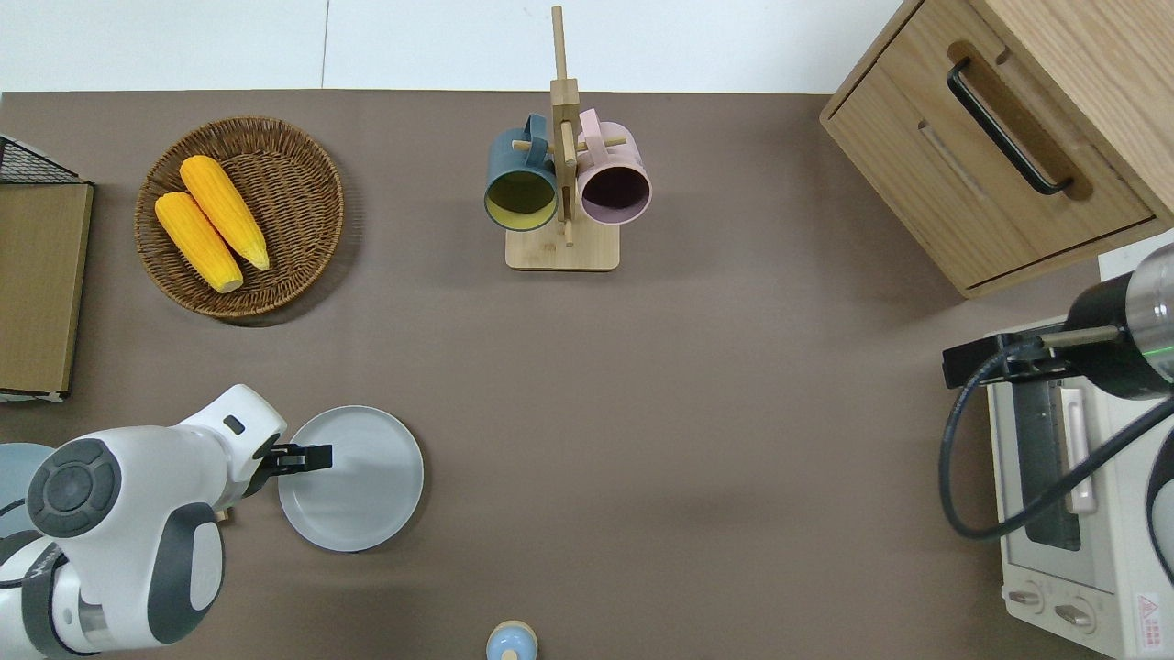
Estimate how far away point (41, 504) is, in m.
0.456
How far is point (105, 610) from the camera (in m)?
0.475
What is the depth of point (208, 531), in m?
0.535
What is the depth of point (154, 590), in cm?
48.5
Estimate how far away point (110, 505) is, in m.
0.459
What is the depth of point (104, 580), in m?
0.470
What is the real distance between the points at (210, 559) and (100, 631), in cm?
8.2
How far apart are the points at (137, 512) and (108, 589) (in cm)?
5.9
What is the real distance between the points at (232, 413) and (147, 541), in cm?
14.9
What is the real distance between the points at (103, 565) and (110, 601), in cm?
3.1
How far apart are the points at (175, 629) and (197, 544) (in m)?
0.064
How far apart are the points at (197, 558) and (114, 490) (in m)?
0.091
